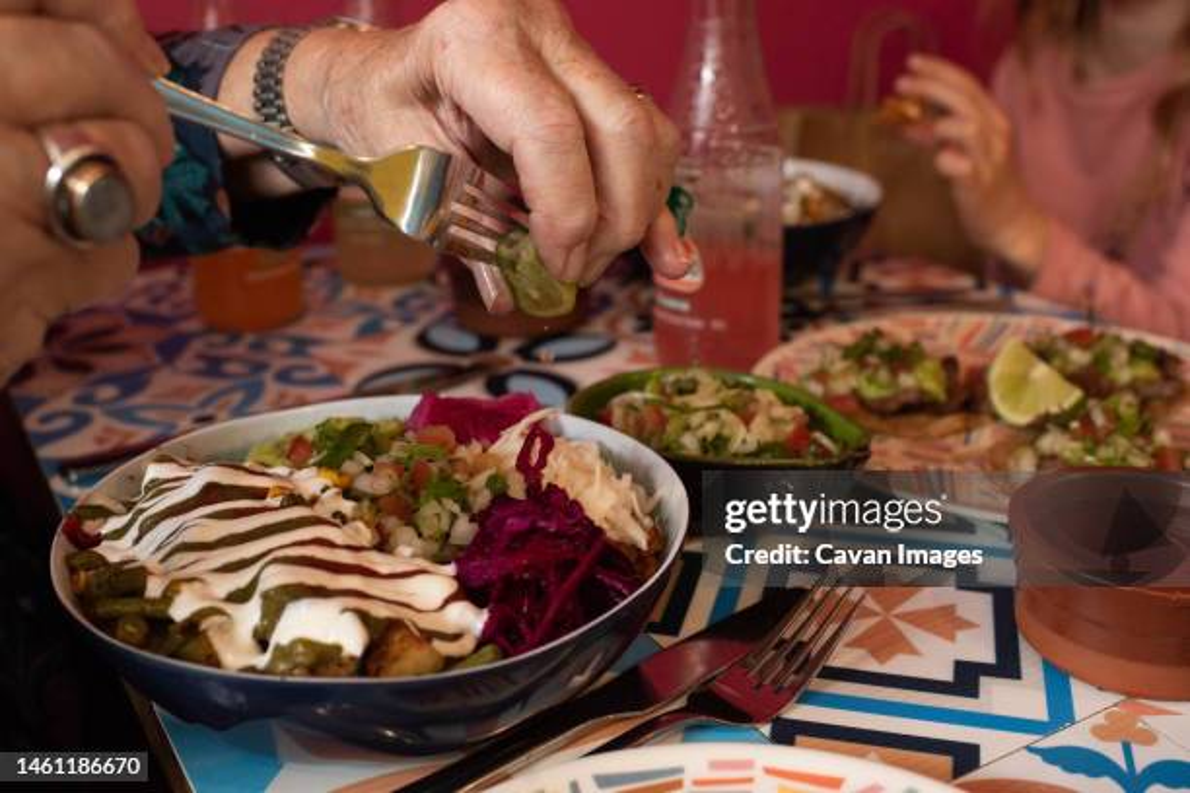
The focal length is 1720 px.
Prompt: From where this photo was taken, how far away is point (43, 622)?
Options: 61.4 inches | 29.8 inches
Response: 29.8 inches

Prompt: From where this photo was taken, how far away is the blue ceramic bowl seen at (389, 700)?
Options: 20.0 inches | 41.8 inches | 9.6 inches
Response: 20.0 inches

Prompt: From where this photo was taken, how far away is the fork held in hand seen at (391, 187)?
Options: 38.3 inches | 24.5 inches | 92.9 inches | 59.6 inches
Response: 24.5 inches

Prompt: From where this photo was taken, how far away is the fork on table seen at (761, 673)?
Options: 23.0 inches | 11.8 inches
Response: 23.0 inches

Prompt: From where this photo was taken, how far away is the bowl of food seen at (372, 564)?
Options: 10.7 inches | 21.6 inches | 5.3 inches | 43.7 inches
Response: 21.6 inches

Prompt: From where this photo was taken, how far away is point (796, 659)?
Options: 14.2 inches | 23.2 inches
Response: 23.2 inches

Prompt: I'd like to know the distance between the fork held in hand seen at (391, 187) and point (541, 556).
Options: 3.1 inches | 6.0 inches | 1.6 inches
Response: 6.0 inches

